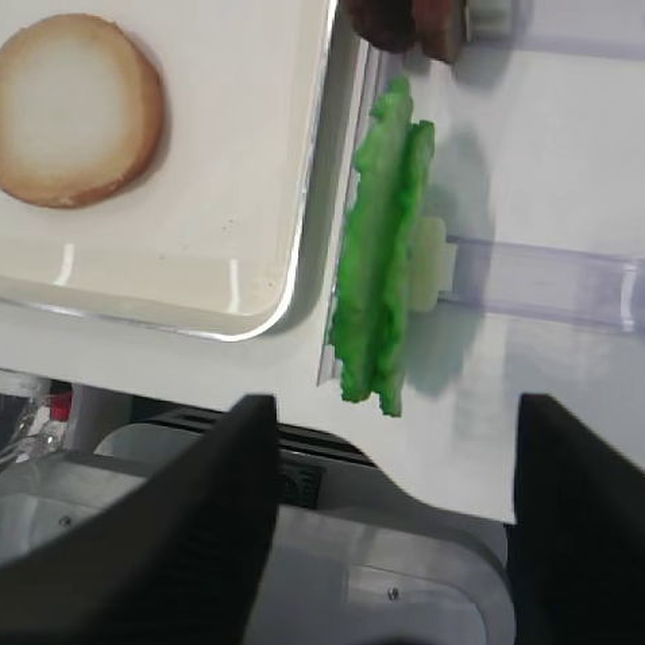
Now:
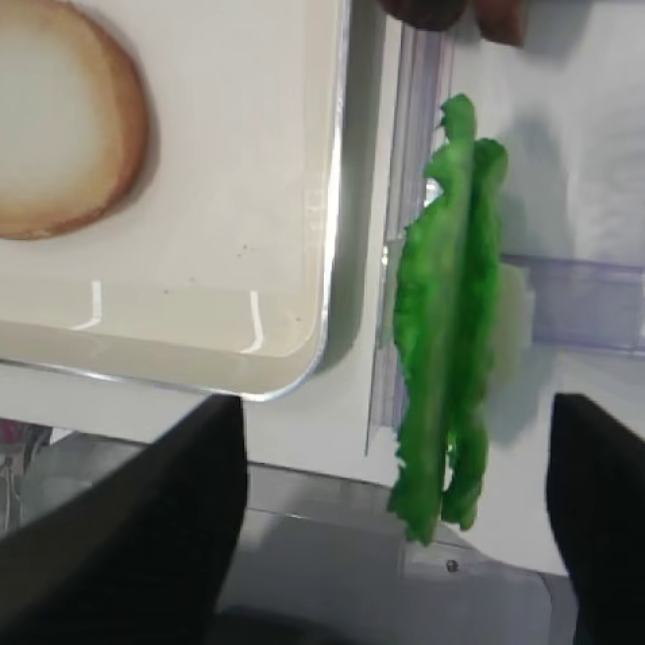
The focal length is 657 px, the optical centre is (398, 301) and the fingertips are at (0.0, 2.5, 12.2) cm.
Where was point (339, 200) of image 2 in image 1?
[309, 180]
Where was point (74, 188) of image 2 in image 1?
[98, 163]
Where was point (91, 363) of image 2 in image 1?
[88, 308]
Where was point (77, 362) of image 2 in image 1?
[74, 306]
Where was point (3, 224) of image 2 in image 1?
[35, 192]
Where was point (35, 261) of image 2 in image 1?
[55, 229]
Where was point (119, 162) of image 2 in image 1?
[138, 145]
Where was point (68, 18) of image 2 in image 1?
[112, 34]
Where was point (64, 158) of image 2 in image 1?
[93, 139]
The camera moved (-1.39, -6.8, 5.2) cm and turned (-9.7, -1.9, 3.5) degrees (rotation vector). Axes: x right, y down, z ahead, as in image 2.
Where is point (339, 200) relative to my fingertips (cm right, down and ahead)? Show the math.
Match in image 1: (309, 180)
Lens distortion: small
Without the rotation = (309, 180) rotated by (9.7, 1.9, -3.5) degrees = (317, 66)
Disparity in y = 66 - 200 = -134 px
Pixels from centre = 66 - 301 = -235 px
Depth = (focal length × move down - pixels from centre × move ahead) / disparity = (657 × (-6.8) - (-235) × 5.2) / (-134) = (-4467.6 - (-1222)) / (-134) = -3245.6 / (-134) = 24.2 cm
Right of the camera = (x - centre x) × depth / focal length = (339 - 398) × 24.2 / 657 = -2.2 cm
Down from the camera = (y - centre y) × depth / focal length = (200 - 301) × 24.2 / 657 = -3.7 cm
Offset = (right, down, depth) - fingertips = (-2.2, -3.7, 24.2) - (0.0, 2.5, 12.2) = (-2.2, -6.2, 12.0) cm
Between the fingers? no
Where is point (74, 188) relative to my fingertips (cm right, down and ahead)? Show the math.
Match in image 1: (98, 163)
Lens distortion: small
Without the rotation = (98, 163) rotated by (9.7, 1.9, -3.5) degrees = (98, 64)
Disparity in y = 64 - 188 = -124 px
Pixels from centre = 64 - 301 = -237 px
Depth = (focal length × move down - pixels from centre × move ahead) / disparity = (657 × (-6.8) - (-237) × 5.2) / (-124) = (-4467.6 - (-1232.4)) / (-124) = -3235.2 / (-124) = 26.1 cm
Right of the camera ≈ -12.7 cm
Down from the camera ≈ -4.5 cm
Offset = (right, down, depth) - fingertips = (-12.7, -4.5, 26.1) - (0.0, 2.5, 12.2) = (-12.7, -7.0, 13.9) cm
Between the fingers? no
